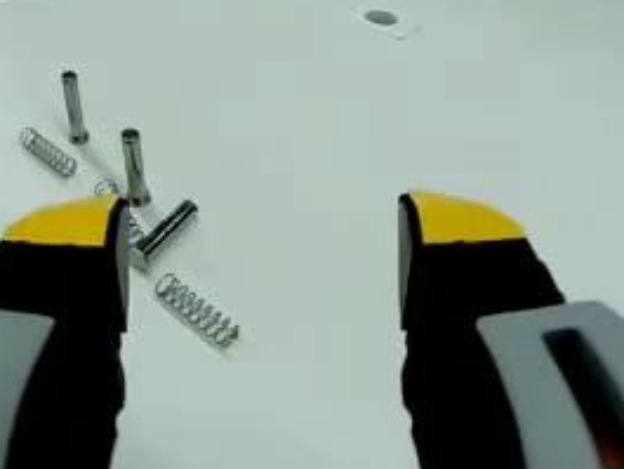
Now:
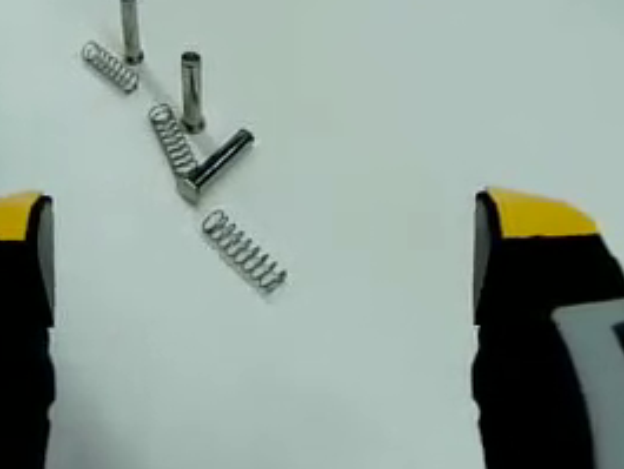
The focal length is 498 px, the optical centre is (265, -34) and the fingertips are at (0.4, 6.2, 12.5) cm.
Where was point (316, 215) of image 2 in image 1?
[264, 275]
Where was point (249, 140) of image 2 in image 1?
[193, 210]
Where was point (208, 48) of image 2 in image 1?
[145, 124]
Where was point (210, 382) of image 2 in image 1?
[175, 433]
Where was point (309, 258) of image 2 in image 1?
[259, 316]
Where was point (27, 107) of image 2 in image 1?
out of view
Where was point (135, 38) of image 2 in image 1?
[79, 118]
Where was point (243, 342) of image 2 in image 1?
[200, 394]
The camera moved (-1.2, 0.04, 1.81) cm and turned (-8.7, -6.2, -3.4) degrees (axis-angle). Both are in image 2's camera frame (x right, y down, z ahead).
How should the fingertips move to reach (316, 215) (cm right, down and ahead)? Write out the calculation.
In image 1: (264, 275)
Lens distortion: too large to triangulate
Depth ≈ 25.3 cm
Right of the camera ≈ 2.9 cm
Down from the camera ≈ 14.0 cm
From the fingertips = (right, down, depth) - fingertips = (2.9, 14.0, 25.3) - (0.4, 6.2, 12.5) = (2.5, 7.8, 12.8) cm
Is that point where the fingertips would close? no
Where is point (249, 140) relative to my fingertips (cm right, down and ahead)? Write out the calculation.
In image 1: (193, 210)
Lens distortion: too large to triangulate
Depth ≈ 29.2 cm
Right of the camera ≈ -1.0 cm
Down from the camera ≈ 10.7 cm
From the fingertips = (right, down, depth) - fingertips = (-1.0, 10.7, 29.2) - (0.4, 6.2, 12.5) = (-1.4, 4.5, 16.7) cm
Is that point where the fingertips would close? no
